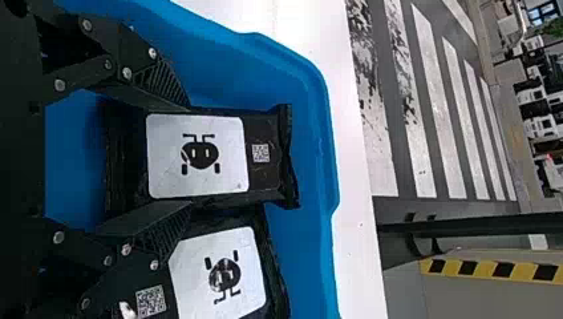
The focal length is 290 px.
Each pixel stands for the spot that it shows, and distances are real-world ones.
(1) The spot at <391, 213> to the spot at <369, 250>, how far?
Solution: 171.0cm
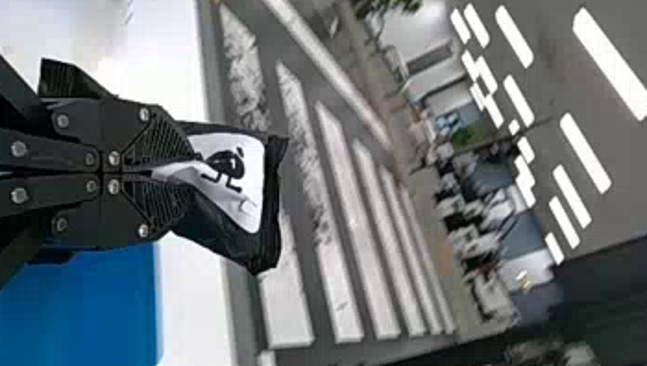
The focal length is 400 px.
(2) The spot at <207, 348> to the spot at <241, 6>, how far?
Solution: 323.3cm
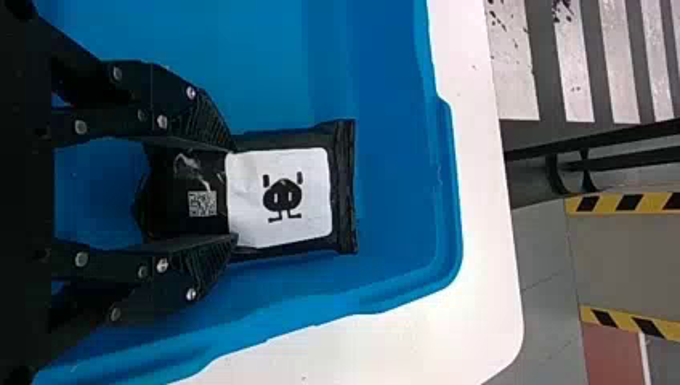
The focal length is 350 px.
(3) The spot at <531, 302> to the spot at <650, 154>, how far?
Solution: 107.0cm
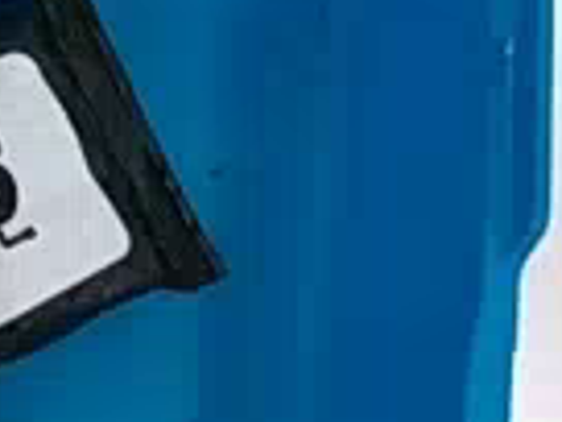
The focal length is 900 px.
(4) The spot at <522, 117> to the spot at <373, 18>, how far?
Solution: 6.6cm
